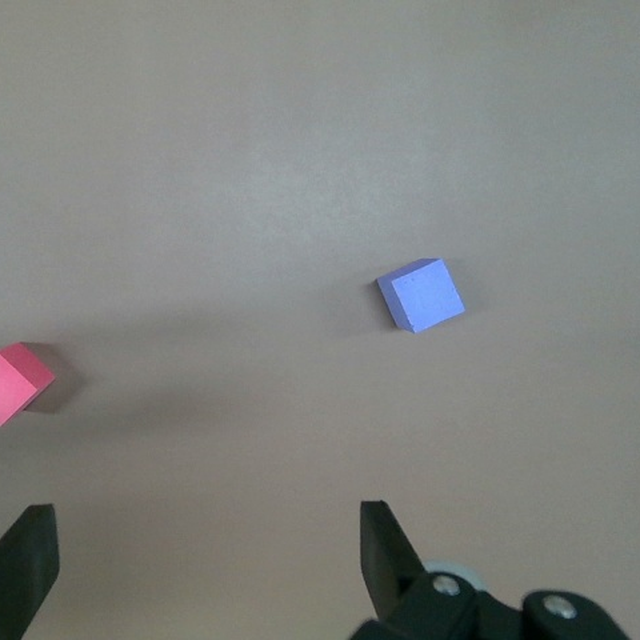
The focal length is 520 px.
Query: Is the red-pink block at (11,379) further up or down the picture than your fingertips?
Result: up
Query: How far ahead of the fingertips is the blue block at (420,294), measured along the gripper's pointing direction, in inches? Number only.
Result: 14.6
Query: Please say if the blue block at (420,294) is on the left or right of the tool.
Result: right
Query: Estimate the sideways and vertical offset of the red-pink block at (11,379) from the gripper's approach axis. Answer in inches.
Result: left by 9.1, then down by 1.7
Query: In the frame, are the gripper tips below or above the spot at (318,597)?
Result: above
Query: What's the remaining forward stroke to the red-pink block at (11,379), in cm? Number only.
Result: 37.5
